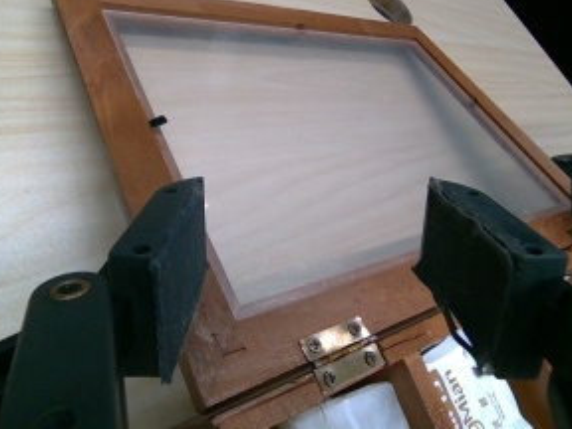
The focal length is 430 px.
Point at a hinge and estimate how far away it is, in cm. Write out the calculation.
Pixel: (340, 348)
Edge pixels: (331, 328), (355, 380)
Size in pixels = sqrt((355 - 331)^2 + (380 - 328)^2) = 57 px
Actual size: about 1.6 cm
Distance = focal length * actual size / size in pixels = 430 * 1.6 / 57 = 12.1 cm
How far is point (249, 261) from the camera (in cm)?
18.2
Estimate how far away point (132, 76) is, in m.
0.172
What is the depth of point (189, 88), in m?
0.217
